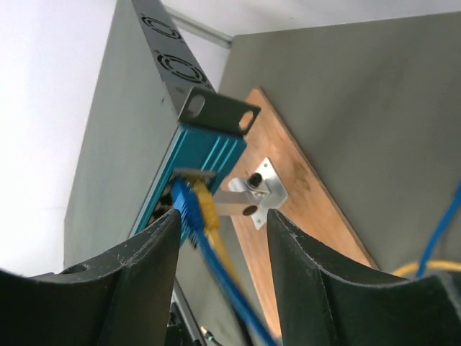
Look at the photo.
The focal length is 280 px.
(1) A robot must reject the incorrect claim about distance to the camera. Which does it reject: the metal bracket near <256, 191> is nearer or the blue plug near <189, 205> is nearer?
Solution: the metal bracket is nearer
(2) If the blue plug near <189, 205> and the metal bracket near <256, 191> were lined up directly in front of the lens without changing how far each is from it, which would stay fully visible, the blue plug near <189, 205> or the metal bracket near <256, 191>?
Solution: the blue plug
